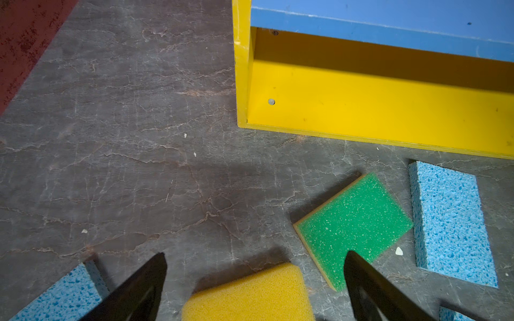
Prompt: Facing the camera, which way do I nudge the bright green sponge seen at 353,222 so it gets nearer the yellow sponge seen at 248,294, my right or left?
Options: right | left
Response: right

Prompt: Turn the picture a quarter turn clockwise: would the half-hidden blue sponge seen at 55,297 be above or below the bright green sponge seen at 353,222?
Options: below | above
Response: above

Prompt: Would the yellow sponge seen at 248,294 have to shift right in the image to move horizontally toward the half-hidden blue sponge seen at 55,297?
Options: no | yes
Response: no

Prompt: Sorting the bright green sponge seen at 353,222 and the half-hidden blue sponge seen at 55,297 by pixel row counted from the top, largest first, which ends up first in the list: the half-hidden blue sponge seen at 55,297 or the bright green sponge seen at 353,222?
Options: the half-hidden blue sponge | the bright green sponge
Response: the half-hidden blue sponge

